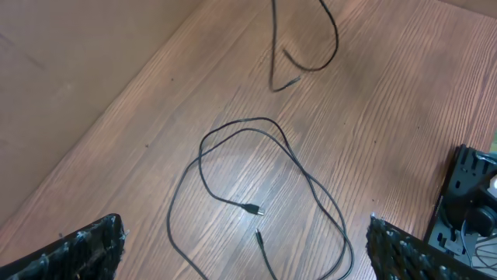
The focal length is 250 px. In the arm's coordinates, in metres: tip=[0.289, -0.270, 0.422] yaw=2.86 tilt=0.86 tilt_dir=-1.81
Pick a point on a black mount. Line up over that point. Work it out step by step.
Black mount: at (466, 203)
Spot straight below the gripper: (259, 244)
Gap right in the image ≈ 0.319 m
Gap up in the image ≈ 0.058 m
Image right, in the arm's axes = (cos(yaw), sin(yaw)) = (cos(2.86), sin(2.86)) = (-0.961, 0.278)
Image up, in the arm's axes = (-sin(yaw), cos(yaw)) = (-0.278, -0.961)
Move = gap right × image right + gap up × image up = 0.319 × (-0.961, 0.278) + 0.058 × (-0.278, -0.961) = (-0.323, 0.033) m
Goal = tip + move = (0.289, -0.270) + (-0.323, 0.033) = (-0.034, -0.237) m
Length of the move = √((-0.323)² + 0.033²) = 0.325 m
Lined up before moving (within 0.02 m)? 0.325 ≥ 0.02, so no
